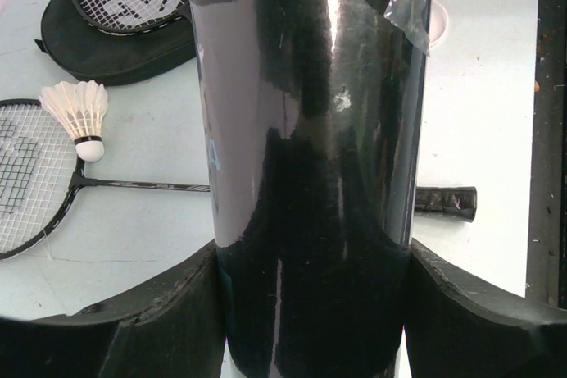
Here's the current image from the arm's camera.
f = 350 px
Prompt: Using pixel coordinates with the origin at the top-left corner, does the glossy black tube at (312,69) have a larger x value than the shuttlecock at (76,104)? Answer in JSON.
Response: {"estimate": "yes"}

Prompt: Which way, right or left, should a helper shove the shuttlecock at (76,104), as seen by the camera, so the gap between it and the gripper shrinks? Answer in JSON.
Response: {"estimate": "right"}

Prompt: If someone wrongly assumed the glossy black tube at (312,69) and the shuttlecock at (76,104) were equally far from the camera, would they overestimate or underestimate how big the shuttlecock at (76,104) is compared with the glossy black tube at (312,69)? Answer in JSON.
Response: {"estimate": "underestimate"}

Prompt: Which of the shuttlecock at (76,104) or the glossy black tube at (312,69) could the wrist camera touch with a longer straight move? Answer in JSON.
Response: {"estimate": "the shuttlecock"}

